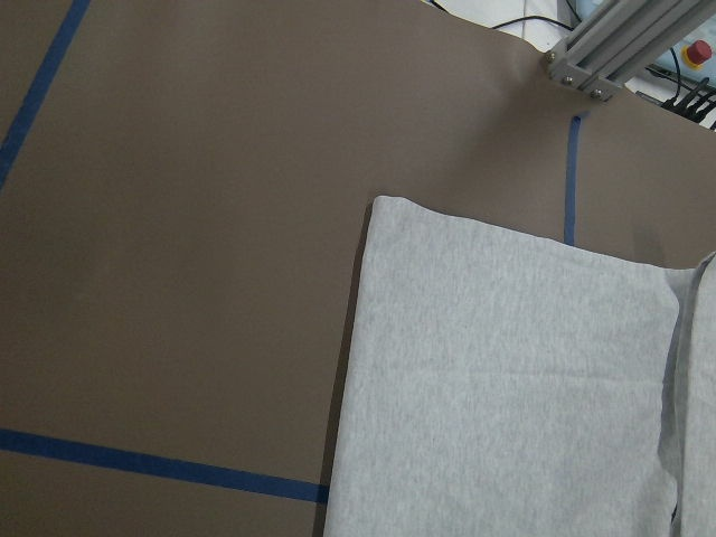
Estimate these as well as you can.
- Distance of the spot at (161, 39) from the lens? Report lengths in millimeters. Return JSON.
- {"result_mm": 359}
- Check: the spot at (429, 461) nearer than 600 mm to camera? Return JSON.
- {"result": true}
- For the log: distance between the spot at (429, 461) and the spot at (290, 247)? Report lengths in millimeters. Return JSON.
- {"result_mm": 164}
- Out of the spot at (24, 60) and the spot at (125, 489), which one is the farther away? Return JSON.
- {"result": "spot at (24, 60)"}
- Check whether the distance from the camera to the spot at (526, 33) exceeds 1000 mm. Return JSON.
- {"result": false}
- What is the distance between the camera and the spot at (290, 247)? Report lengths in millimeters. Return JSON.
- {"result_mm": 345}
